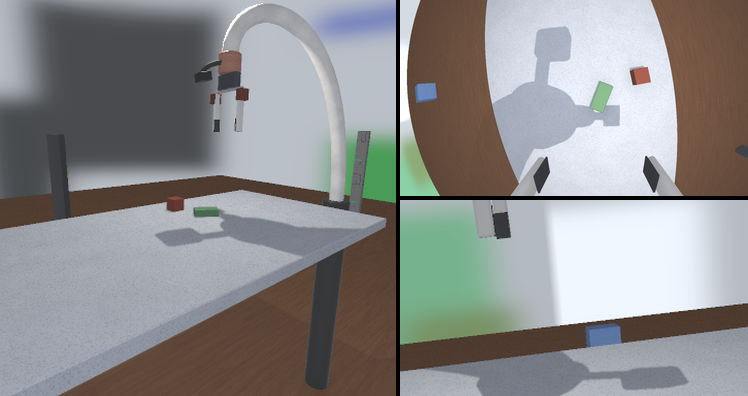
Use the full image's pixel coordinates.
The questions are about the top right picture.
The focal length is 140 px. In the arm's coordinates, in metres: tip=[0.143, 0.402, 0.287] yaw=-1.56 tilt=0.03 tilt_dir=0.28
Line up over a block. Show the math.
Block: pixel (601, 97)
Spot straight below the gripper: (596, 117)
Error right in the image ≈ 0.013 m
Error up in the image ≈ 0.057 m
Image right, in the arm's axes = (cos(yaw), sin(yaw)) = (cos(-1.56), sin(-1.56)) = (0.011, -1.000)
Image up, in the arm's axes = (-sin(yaw), cos(yaw)) = (1.000, 0.011)
Move = error right * image right + error up * image up = 0.013 * (0.011, -1.000) + 0.057 * (1.000, 0.011) = (0.057, -0.012) m
New position = tip + move = (0.143, 0.402) + (0.057, -0.012) = (0.200, 0.390) m
Length of the move = sqrt(0.057^2 + (-0.012)^2) = 0.058 m
Already lined up (within 0.02 m)? 0.058 >= 0.02, so no
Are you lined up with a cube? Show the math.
Cube: pixel (640, 76)
Spot straight below the gripper: (596, 117)
Error right in the image ≈ 0.108 m
Error up in the image ≈ 0.111 m
Image right, in the arm's axes = (cos(yaw), sin(yaw)) = (cos(-1.56), sin(-1.56)) = (0.011, -1.000)
Image up, in the arm's axes = (-sin(yaw), cos(yaw)) = (1.000, 0.011)
Move = error right * image right + error up * image up = 0.108 * (0.011, -1.000) + 0.111 * (1.000, 0.011) = (0.112, -0.107) m
New position = tip + move = (0.143, 0.402) + (0.112, -0.107) = (0.255, 0.295) m
Length of the move = sqrt(0.112^2 + (-0.107)^2) = 0.155 m
Lined up (within 0.02 m)? 0.155 >= 0.02, so no
